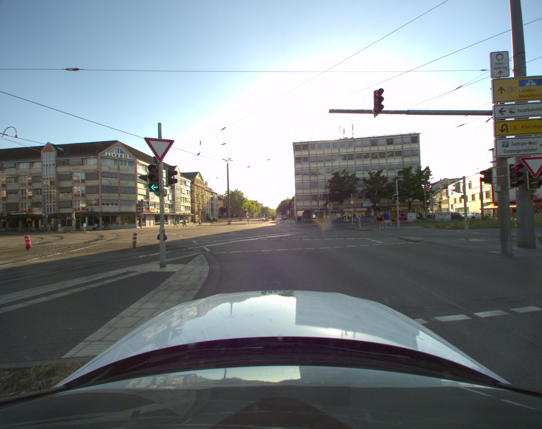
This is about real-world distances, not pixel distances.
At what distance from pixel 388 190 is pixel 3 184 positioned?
292ft

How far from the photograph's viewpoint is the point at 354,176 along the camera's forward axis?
42445 millimetres

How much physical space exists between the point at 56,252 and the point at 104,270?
7661 mm

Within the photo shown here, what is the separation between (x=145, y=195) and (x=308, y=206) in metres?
41.5

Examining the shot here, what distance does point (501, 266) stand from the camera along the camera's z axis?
569 cm

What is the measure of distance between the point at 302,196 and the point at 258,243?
128ft

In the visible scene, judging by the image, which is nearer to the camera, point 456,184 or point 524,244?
point 524,244

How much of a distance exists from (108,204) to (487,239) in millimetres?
59204

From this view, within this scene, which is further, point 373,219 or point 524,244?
point 373,219

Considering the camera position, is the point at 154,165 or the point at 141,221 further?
the point at 141,221

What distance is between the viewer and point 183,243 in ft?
40.9

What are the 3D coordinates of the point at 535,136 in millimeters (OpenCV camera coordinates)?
(9216, -2665, 7176)

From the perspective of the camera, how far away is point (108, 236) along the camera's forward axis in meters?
21.6

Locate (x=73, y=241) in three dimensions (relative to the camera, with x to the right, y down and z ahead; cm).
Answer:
(-1716, 233, 1725)

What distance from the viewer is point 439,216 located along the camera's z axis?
3080 centimetres

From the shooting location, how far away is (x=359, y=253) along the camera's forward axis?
8095 mm

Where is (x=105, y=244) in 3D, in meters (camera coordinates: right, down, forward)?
(-11.40, 2.08, 13.64)

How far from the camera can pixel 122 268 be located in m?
6.39

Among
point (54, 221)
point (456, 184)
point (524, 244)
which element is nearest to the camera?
point (524, 244)

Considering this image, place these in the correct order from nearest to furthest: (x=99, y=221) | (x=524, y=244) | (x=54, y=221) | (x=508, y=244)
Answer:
(x=524, y=244) < (x=508, y=244) < (x=99, y=221) < (x=54, y=221)

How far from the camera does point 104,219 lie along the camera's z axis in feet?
147

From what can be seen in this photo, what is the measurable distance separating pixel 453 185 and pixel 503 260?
6.87 meters

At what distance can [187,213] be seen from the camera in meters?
72.2
